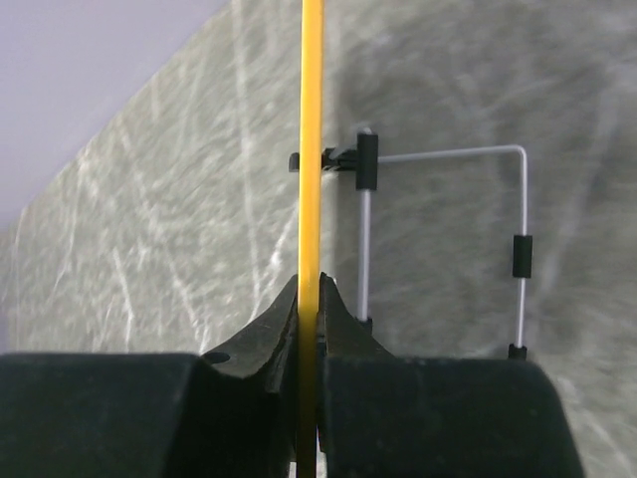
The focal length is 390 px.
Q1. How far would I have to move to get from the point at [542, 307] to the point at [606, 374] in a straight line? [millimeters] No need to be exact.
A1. 49 mm

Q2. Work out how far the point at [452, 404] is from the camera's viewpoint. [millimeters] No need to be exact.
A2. 31 mm

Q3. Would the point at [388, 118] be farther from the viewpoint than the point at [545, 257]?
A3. yes

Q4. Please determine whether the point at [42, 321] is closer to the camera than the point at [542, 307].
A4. no

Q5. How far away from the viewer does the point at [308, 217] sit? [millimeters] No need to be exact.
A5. 108 mm

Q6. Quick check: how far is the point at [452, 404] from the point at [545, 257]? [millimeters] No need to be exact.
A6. 243 mm

